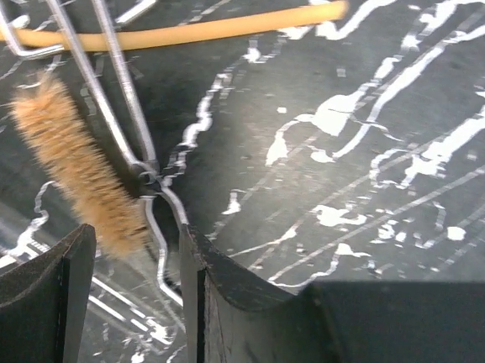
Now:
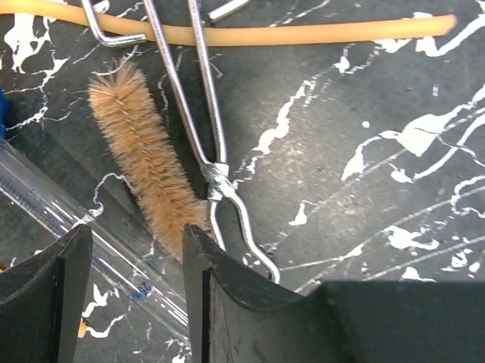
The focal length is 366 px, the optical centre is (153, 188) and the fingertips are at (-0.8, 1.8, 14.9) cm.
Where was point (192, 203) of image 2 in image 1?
[126, 203]
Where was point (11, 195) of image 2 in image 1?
out of view
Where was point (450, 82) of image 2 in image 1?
[353, 63]
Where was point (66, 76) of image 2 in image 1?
out of view
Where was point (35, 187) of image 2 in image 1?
out of view
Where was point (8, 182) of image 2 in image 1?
out of view
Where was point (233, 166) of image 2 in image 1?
[162, 163]
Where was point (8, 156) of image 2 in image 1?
out of view
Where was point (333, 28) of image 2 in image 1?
[237, 21]
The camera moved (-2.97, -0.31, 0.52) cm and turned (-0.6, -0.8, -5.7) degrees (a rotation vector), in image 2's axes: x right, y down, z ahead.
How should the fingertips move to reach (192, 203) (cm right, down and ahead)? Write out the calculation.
In image 1: (126, 203)
Lens distortion: small
Without the rotation = (126, 203) rotated by (0.6, 0.8, 5.7) degrees = (130, 197)
Disparity in x = 130 − 192 = -62 px
Pixels from centre = 130 − 153 = -23 px
Depth = (focal length × move right − pixels from centre × move ahead) ÷ disparity = (366 × (-2.97) − (-23) × 0.52) ÷ (-62) = (-1087.02 − (-11.96)) ÷ (-62) = -1075.06 ÷ (-62) = 17.3 cm
Right of the camera = (x − centre x) × depth ÷ focal length = (192 − 153) × 17.3 ÷ 366 = 1.8 cm
Down from the camera = (y − centre y) × depth ÷ focal length = (203 − 188) × 17.3 ÷ 366 = 0.7 cm
Offset = (right, down, depth) − fingertips = (1.8, 0.7, 17.3) − (-0.8, 1.8, 14.9) = (2.6, -1.1, 2.4) cm
Would the fingertips close on that exact spot? no
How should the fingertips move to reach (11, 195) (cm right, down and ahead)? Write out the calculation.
In image 1: out of view, so can't triangulate
Estimated depth ≈ 18.5 cm
Right of the camera = (x − centre x) × depth ÷ focal length = (11 − 153) × 18.5 ÷ 366 = -7.2 cm
Down from the camera = (y − centre y) × depth ÷ focal length = (195 − 188) × 18.5 ÷ 366 = 0.4 cm
Offset = (right, down, depth) − fingertips = (-7.2, 0.4, 18.5) − (-0.8, 1.8, 14.9) = (-6.4, -1.4, 3.6) cm
Would the fingertips close on that exact spot? no
